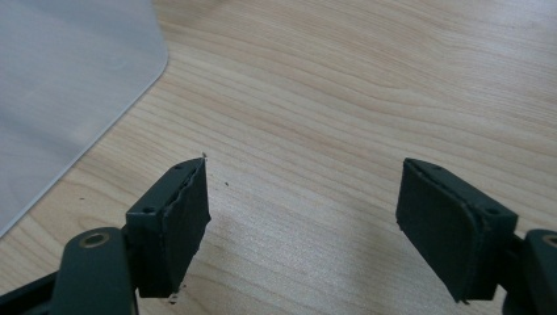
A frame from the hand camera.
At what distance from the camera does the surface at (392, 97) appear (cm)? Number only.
15.1
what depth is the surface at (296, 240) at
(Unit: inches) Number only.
4.5
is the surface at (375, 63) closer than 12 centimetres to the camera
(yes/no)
No
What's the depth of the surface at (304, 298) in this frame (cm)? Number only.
10.3
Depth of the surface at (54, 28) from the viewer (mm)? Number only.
166
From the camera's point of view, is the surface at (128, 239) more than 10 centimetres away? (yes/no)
No
